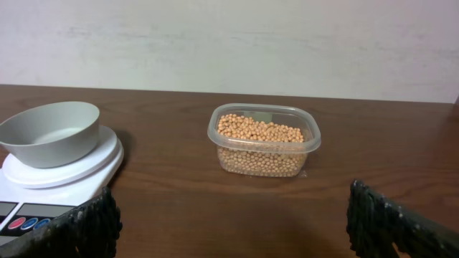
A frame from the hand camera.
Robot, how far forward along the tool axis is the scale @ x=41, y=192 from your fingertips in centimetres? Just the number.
15.5

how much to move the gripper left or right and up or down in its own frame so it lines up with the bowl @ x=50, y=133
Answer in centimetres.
left 27.8, down 8.7

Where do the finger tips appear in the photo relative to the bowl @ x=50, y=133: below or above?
below

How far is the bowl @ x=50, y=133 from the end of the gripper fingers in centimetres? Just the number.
38.3

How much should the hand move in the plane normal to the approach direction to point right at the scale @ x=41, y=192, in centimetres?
left 23.3, down 12.3

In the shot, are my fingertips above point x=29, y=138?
no

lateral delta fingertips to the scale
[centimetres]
left 23.3

